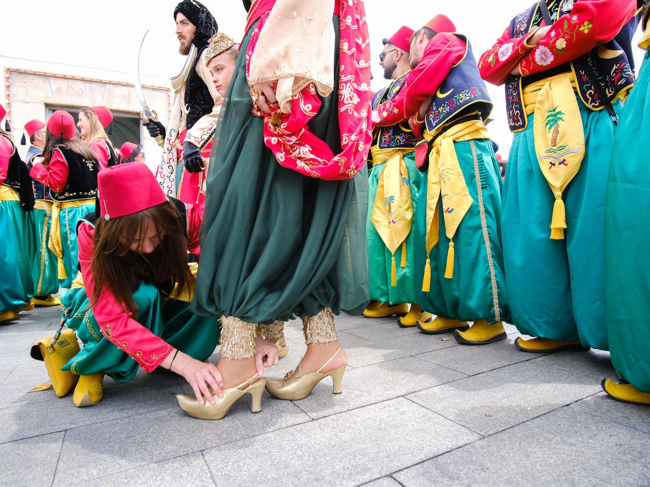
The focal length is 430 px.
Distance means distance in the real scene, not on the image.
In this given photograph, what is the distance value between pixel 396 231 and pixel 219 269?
1507mm

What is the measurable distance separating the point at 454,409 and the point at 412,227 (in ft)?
4.73

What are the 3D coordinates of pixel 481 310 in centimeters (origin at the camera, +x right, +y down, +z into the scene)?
(75, 32, 208)

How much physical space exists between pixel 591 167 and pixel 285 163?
1216mm

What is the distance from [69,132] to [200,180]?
2.26 m

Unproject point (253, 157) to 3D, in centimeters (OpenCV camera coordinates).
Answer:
(-21, -26, 127)

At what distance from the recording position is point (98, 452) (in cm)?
107

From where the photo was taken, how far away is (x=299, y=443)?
1089mm

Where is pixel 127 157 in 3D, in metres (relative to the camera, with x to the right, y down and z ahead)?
(-2.69, -1.18, 5.84)

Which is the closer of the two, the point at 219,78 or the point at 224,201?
the point at 224,201

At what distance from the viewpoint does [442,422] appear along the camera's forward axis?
1.18m

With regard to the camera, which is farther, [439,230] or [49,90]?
[49,90]

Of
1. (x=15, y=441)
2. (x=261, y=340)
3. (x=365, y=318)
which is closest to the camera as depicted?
(x=15, y=441)

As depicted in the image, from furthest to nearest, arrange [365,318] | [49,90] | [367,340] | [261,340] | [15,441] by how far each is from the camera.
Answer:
1. [49,90]
2. [365,318]
3. [367,340]
4. [261,340]
5. [15,441]

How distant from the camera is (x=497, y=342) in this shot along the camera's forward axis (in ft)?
6.87

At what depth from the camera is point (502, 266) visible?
212 centimetres

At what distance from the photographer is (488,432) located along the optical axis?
1111mm

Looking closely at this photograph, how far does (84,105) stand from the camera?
7.74 m

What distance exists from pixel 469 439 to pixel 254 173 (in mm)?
921

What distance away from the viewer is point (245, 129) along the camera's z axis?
1.31m

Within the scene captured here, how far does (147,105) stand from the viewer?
2.38 m

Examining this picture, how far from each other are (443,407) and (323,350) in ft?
1.32

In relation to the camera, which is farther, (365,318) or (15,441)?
(365,318)
